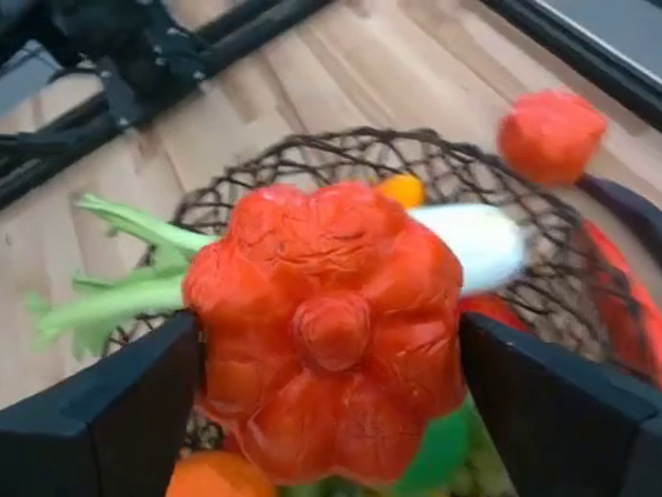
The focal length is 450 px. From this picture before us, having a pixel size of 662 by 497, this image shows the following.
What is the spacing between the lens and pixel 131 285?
10.05 inches

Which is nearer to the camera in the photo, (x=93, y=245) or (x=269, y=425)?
(x=269, y=425)

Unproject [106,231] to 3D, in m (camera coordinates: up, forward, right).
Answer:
(0.019, 0.481, -0.251)

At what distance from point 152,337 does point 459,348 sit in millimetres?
69

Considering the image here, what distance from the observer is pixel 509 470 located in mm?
91

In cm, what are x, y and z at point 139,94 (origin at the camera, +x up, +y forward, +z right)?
(18.7, 52.5, -23.2)

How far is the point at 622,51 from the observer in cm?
42.3

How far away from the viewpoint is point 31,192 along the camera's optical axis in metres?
0.536

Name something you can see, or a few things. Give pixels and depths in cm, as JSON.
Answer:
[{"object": "red pepper", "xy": [330, 332], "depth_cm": 9.3}]

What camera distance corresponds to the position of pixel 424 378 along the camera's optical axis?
9.9 cm

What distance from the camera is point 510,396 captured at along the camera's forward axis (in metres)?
0.089

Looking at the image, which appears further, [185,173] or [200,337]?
[185,173]

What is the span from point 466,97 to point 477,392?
0.409 metres

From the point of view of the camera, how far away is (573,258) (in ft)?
0.894

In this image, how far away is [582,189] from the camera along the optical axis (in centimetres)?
38.7

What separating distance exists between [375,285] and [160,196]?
438 millimetres

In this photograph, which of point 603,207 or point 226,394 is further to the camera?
point 603,207

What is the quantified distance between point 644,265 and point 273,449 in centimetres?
35.6
